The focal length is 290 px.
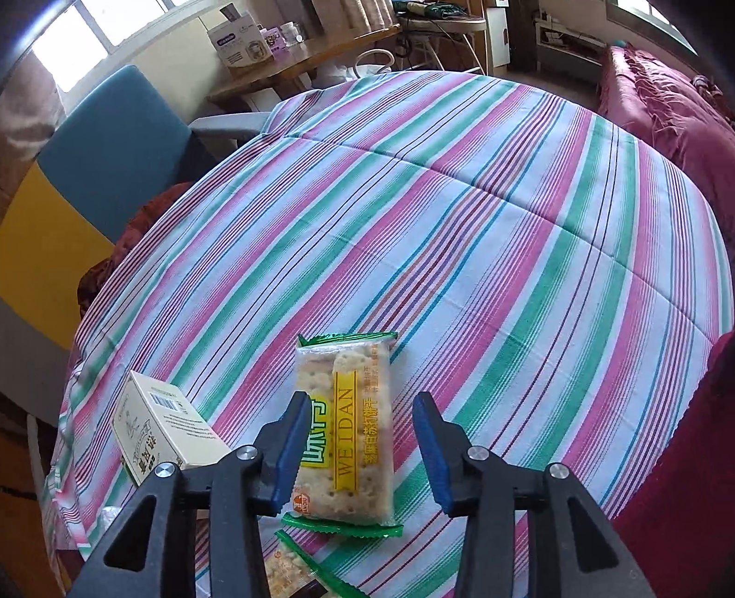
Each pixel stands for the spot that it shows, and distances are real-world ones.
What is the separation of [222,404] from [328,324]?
9.5cm

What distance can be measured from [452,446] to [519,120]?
0.322 meters

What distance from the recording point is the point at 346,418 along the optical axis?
0.409ft

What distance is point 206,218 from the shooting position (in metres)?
0.279

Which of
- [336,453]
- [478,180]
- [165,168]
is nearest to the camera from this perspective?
[336,453]

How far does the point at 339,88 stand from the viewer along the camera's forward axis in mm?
384

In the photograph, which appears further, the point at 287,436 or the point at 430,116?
the point at 430,116

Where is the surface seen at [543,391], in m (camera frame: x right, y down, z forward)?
(0.092, 0.046, 0.122)

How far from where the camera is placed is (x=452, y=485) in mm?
63

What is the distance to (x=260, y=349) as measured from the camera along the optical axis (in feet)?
0.594

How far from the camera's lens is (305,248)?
0.213 m

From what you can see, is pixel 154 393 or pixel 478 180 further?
pixel 478 180

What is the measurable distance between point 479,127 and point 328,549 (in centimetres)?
36.6

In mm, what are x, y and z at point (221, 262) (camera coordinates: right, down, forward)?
(-132, -35, 234)

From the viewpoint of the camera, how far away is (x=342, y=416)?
126mm

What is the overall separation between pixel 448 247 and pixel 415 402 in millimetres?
111

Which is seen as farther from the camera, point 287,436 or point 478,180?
point 478,180

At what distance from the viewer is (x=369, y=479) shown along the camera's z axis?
0.109 meters

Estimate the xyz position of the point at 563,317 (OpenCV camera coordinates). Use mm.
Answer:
(115, 8, 137)

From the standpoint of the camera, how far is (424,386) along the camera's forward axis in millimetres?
143

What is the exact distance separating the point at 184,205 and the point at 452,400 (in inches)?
14.88

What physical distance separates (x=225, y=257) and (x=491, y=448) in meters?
0.252

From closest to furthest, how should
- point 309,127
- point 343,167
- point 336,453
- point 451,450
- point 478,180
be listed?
point 451,450
point 336,453
point 478,180
point 343,167
point 309,127
